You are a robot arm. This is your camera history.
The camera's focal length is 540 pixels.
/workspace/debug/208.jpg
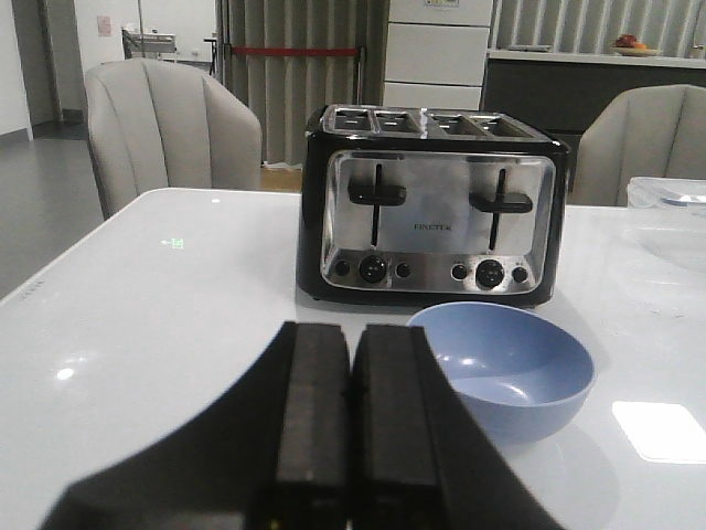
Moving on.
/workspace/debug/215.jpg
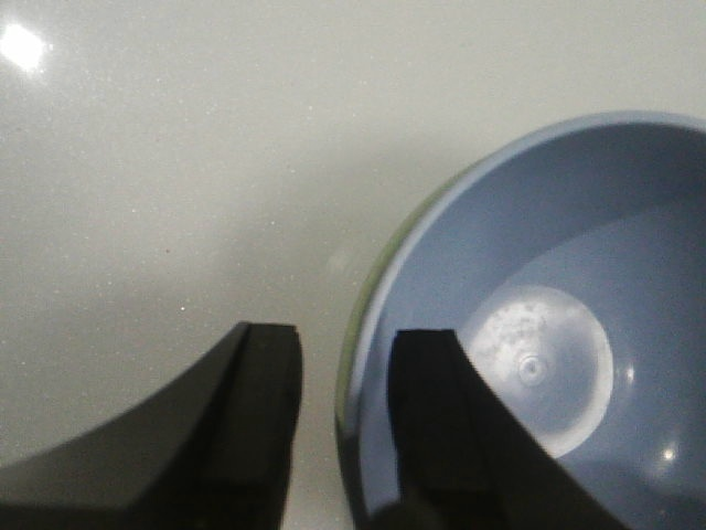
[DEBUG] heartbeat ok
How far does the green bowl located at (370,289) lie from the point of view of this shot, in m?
Approx. 0.119 m.
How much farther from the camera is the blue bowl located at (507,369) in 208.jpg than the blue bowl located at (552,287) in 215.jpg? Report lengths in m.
0.272 m.
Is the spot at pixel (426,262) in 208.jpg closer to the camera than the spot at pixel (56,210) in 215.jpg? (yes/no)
No.
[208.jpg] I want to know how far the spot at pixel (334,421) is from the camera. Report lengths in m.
Approx. 0.083 m.
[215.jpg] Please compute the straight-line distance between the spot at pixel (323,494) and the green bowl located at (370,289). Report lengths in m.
Approx. 0.096 m.
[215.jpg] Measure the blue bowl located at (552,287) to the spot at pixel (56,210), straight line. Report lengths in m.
Approx. 0.158 m.
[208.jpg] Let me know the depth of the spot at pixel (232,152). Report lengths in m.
Approx. 1.634 m.
